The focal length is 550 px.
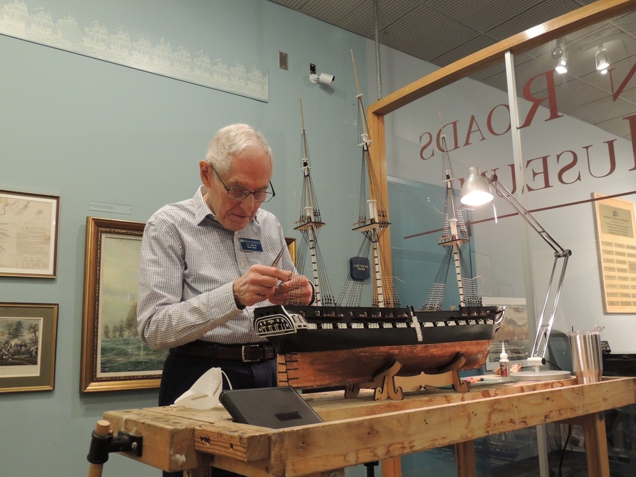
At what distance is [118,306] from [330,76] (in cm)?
213

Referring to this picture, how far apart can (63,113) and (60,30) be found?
44 centimetres

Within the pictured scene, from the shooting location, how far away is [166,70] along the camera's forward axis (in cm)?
318

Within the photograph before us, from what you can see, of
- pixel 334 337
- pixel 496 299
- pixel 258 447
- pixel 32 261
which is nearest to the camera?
pixel 258 447

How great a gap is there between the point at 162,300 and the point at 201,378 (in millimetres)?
277

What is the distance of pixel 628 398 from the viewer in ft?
6.82

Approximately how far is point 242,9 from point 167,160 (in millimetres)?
1208

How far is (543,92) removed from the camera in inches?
118

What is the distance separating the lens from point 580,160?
111 inches

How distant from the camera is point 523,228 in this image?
9.82ft

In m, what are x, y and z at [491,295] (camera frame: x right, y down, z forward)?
(0.99, 0.32, 3.15)

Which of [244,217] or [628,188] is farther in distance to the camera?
[628,188]

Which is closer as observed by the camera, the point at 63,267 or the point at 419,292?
the point at 63,267

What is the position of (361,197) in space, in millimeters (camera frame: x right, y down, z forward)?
(311, -293, 3959)

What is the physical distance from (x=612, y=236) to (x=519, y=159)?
0.65 m

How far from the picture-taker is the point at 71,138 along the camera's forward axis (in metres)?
2.81

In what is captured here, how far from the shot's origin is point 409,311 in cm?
173

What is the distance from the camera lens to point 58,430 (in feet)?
8.36

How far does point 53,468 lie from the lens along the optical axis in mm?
2523

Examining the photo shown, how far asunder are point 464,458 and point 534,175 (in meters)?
1.54

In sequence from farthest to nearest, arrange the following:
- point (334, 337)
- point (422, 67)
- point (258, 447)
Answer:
point (422, 67), point (334, 337), point (258, 447)

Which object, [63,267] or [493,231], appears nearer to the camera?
[63,267]

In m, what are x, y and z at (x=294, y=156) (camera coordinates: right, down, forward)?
(-0.15, -0.55, 3.67)
